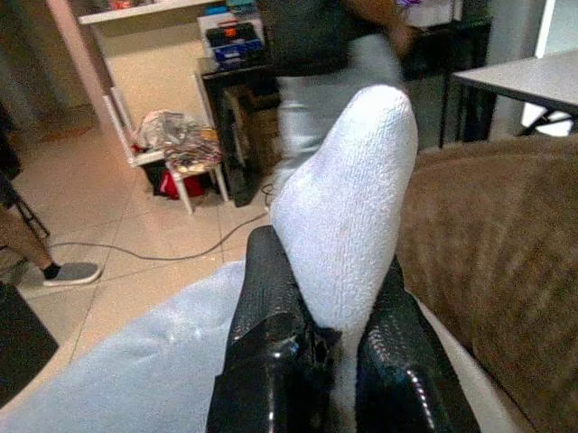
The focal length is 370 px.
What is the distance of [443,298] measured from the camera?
0.61 metres

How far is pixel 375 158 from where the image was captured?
6.2 centimetres

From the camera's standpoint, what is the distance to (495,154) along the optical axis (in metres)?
0.56

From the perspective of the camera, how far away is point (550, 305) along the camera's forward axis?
46.4cm

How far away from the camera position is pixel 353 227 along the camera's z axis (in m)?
0.06

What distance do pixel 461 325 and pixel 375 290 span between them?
62.9 centimetres

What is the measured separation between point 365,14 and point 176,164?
1223mm

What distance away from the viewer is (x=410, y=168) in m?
0.07

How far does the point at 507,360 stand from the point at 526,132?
630mm

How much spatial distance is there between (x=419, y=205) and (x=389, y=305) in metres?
0.57

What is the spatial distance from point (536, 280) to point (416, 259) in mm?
173

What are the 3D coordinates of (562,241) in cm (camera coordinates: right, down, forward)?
(35.1, 3.6, 46.2)

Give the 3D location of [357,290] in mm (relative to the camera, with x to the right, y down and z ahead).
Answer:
(11, 13, 60)

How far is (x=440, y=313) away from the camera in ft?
2.04

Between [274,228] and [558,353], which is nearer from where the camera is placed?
[274,228]

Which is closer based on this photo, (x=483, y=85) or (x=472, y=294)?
(x=472, y=294)

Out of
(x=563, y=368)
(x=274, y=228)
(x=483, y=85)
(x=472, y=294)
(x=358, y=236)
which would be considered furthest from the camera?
(x=483, y=85)

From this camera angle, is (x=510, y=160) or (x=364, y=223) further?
(x=510, y=160)

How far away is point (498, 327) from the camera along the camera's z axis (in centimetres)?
53.7

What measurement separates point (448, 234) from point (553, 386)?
9.24 inches

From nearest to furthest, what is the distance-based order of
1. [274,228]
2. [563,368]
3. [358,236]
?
[358,236]
[274,228]
[563,368]

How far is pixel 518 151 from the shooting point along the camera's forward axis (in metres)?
0.55

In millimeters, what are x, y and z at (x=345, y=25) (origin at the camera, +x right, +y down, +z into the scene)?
(145, -475, 916)
